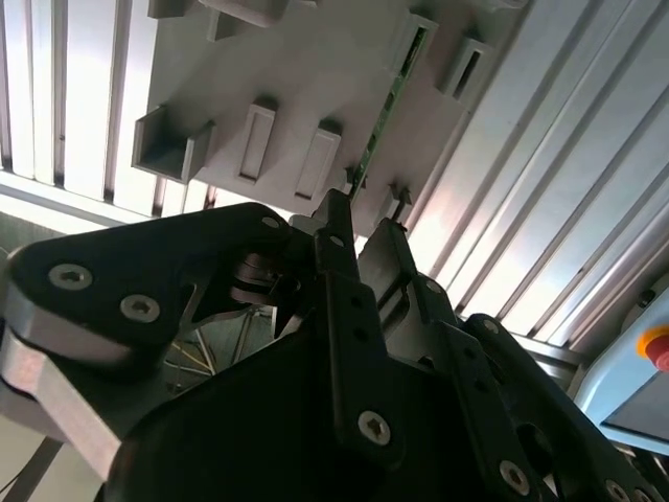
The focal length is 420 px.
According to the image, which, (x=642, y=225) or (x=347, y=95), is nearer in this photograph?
(x=347, y=95)

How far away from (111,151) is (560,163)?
339 millimetres

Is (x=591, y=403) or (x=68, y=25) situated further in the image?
(x=591, y=403)

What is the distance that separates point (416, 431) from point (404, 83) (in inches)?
9.23

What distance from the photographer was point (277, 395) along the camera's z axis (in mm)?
71

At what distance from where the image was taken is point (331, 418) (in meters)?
0.064

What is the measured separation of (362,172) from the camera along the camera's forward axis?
29.8 centimetres

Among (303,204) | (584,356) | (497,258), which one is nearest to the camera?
(303,204)

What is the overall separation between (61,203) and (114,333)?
34.1 centimetres

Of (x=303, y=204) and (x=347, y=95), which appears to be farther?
(x=303, y=204)

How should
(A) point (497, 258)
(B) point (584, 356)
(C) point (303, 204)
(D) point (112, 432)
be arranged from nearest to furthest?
1. (D) point (112, 432)
2. (C) point (303, 204)
3. (A) point (497, 258)
4. (B) point (584, 356)

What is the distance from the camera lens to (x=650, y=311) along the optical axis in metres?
0.331

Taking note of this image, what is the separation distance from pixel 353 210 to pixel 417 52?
122 millimetres

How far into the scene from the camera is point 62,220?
0.346 metres

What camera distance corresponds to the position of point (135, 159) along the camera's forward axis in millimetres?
267

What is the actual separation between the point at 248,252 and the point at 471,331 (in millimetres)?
68

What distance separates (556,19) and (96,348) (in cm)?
30.6

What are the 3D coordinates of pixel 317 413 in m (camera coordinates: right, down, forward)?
(-0.003, 0.028, 0.070)

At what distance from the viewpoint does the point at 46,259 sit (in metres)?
0.072

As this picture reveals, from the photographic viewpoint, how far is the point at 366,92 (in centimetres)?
27.7

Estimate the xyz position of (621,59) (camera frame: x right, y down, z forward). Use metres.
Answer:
(0.188, -0.123, 0.267)

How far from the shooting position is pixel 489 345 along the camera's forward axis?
0.116 m

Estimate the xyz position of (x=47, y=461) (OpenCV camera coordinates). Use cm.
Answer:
(-71.9, 53.9, 103.1)
